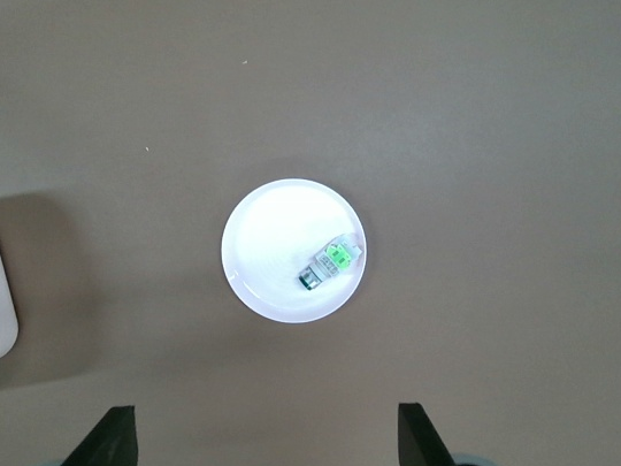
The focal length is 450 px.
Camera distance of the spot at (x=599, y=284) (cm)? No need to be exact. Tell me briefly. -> Maybe 58 centimetres.
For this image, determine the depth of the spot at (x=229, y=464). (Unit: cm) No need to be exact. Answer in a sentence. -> The camera is 60 centimetres from the spot at (x=229, y=464).
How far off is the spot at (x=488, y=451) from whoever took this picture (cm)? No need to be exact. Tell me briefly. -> 59 centimetres or so.
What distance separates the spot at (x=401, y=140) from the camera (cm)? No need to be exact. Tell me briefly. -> Estimated at 57 centimetres.
